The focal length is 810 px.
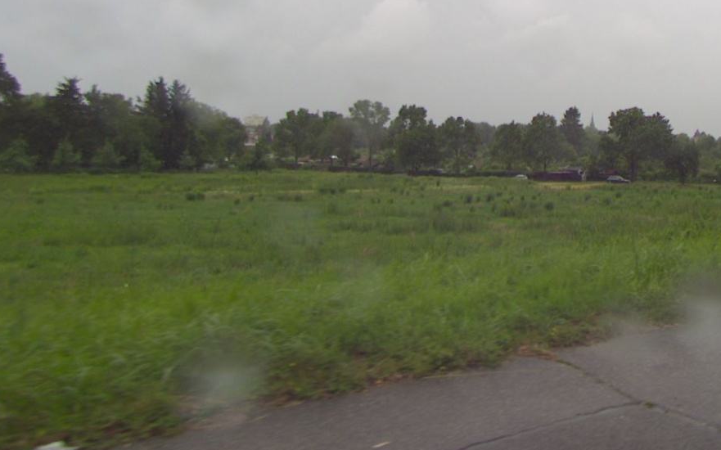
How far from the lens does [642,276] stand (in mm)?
6850

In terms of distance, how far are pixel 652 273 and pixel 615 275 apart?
1.35 feet

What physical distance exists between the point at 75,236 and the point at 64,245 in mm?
1140

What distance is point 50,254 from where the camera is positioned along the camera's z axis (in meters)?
30.4

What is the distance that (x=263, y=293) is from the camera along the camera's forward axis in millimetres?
22522

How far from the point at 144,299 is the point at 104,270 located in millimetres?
6035

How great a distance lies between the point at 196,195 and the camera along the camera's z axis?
77985 millimetres

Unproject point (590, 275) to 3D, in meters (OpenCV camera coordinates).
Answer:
(2.14, 0.46, 7.38)

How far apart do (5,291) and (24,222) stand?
24.7 metres

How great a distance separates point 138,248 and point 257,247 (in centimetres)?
485

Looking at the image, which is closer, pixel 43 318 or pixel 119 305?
pixel 43 318

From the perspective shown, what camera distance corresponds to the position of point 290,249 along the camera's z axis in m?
30.8

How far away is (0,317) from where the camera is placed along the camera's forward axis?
1892cm

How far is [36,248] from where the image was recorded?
102 ft

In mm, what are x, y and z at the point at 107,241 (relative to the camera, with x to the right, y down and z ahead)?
(-10120, 543, 35340)

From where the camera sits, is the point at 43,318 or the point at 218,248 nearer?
the point at 43,318

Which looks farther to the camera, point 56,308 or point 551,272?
point 56,308

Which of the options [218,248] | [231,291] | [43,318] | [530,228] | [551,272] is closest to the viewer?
[551,272]

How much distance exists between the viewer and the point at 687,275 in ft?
23.4

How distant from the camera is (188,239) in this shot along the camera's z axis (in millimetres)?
35745

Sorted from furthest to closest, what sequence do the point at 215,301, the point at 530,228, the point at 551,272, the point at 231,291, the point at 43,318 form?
the point at 530,228 > the point at 231,291 > the point at 215,301 > the point at 43,318 > the point at 551,272

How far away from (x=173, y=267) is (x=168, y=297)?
674 cm

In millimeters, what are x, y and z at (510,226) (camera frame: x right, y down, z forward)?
(8389, 68, 44559)
